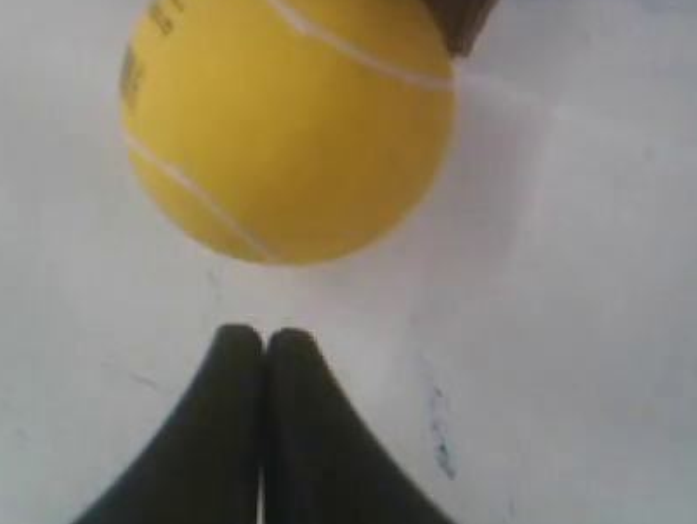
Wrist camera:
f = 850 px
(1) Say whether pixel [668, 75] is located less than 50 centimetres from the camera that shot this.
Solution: Yes
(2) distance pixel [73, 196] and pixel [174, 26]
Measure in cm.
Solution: About 5.6 centimetres
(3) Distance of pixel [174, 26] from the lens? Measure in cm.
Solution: About 12.8 centimetres
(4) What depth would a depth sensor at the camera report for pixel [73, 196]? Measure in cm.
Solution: About 17.0 centimetres
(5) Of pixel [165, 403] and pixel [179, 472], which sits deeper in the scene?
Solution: Pixel [165, 403]
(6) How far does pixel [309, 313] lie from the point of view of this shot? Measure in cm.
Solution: About 17.2 centimetres
